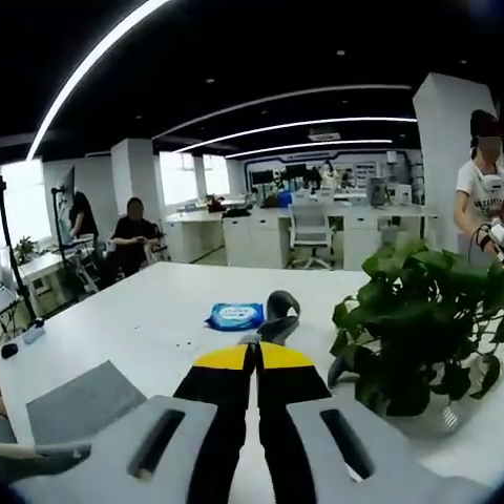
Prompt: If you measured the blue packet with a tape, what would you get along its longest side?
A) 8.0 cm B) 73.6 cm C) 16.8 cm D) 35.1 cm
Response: C

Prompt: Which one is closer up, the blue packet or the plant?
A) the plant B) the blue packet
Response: A

